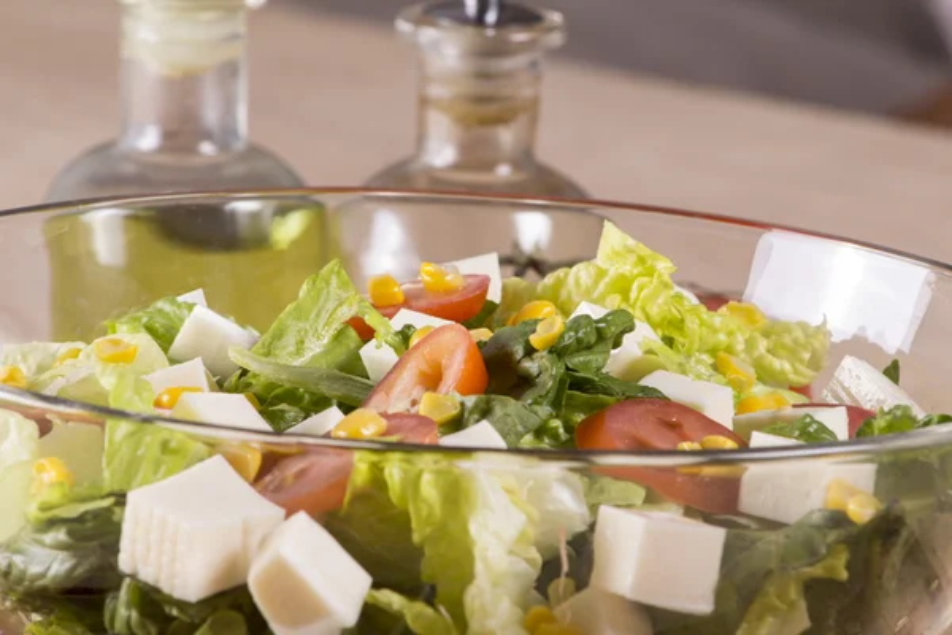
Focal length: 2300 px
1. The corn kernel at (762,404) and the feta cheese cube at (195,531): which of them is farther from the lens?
The corn kernel
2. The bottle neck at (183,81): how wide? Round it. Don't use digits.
Four centimetres
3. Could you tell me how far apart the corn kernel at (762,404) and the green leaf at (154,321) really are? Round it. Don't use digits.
Fourteen centimetres
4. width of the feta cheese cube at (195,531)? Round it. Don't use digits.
Two centimetres
